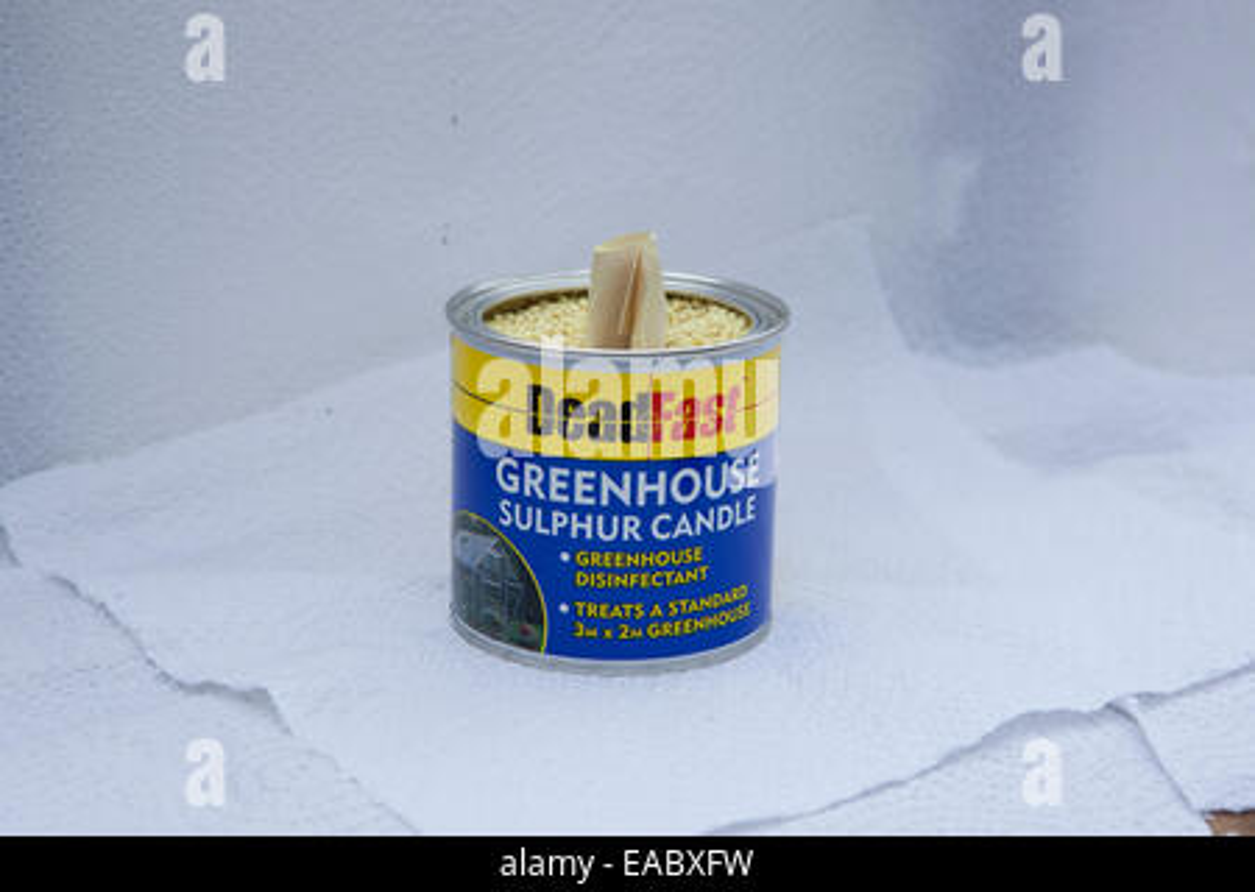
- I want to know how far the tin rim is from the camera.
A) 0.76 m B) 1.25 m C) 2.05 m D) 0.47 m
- A
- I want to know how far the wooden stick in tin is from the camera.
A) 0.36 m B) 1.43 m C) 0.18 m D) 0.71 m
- D
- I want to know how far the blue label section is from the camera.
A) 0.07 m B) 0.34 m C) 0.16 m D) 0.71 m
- D
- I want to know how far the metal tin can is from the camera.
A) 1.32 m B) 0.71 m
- B
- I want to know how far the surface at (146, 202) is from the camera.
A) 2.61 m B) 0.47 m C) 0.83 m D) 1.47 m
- C
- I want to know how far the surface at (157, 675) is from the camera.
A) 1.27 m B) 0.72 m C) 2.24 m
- B
